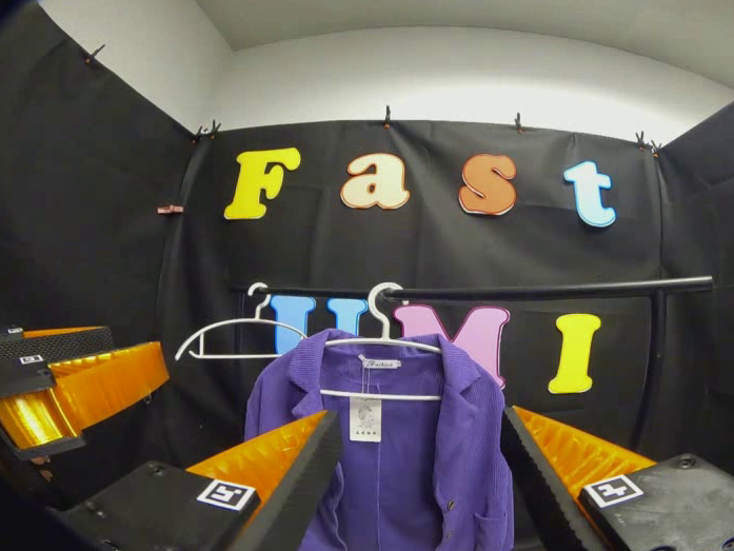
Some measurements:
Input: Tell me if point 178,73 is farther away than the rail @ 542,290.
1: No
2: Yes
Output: 2: Yes
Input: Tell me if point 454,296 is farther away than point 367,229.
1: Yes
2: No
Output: 2: No
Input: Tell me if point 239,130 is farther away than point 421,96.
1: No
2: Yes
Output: 1: No
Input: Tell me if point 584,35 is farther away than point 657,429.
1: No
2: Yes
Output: 2: Yes
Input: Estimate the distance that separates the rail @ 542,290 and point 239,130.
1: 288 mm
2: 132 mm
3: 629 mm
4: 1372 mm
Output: 4: 1372 mm
